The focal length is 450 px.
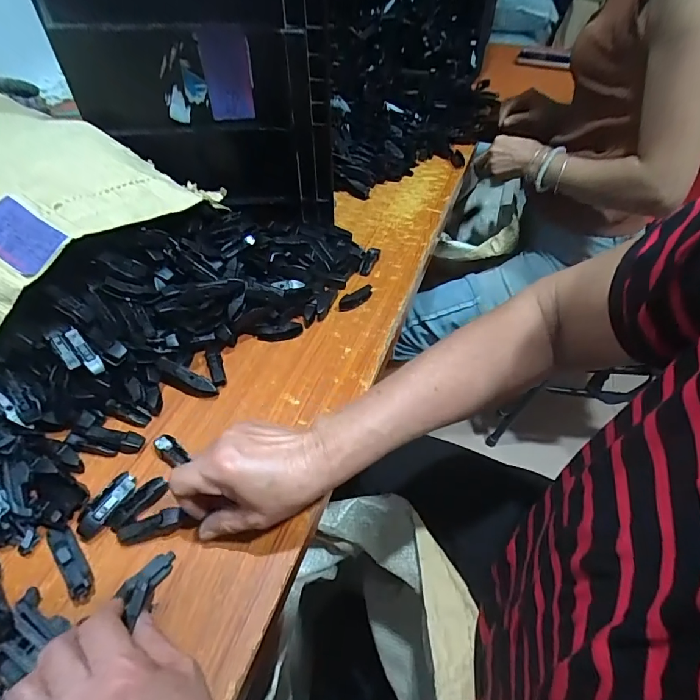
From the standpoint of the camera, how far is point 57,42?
1.598 ft

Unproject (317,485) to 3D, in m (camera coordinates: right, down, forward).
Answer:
(-0.025, 0.103, 0.341)

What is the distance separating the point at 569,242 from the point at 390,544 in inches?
22.64

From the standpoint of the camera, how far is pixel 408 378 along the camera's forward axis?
36.0 centimetres

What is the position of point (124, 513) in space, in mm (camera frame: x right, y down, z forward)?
(-194, 141, 387)

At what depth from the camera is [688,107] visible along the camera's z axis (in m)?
0.52

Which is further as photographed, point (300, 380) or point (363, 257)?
point (363, 257)

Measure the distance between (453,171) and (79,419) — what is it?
2.247ft

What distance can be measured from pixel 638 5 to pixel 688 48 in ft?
0.28

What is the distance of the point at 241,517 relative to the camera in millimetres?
349

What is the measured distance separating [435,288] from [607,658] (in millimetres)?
681

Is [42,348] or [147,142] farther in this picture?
[147,142]

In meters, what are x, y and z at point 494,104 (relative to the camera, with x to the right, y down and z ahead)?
(0.319, -0.542, 0.991)

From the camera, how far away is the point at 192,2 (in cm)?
58.1

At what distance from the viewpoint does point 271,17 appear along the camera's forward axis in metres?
0.51

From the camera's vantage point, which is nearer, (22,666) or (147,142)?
(22,666)

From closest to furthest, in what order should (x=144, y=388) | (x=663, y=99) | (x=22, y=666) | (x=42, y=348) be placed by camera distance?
(x=22, y=666)
(x=42, y=348)
(x=144, y=388)
(x=663, y=99)

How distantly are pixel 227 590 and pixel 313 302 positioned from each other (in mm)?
318

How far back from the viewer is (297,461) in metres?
0.34

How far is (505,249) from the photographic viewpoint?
0.80 metres

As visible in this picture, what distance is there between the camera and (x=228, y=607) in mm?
346

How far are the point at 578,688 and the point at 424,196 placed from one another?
667mm

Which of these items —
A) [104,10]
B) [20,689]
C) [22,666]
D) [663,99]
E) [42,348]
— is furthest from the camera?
[104,10]
